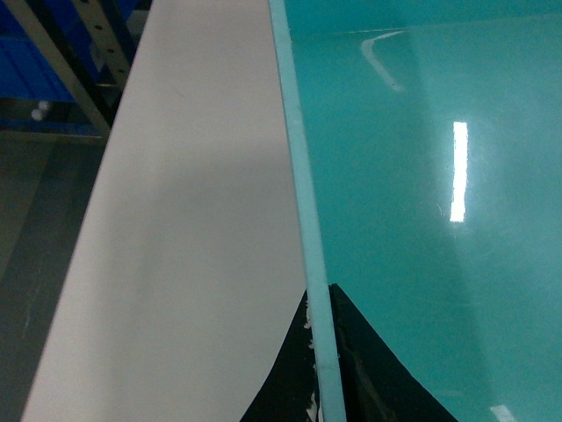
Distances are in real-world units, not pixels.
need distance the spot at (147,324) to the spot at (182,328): approximately 2.5 centimetres
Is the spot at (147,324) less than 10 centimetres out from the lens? no
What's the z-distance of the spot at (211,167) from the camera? approximately 28.7 centimetres
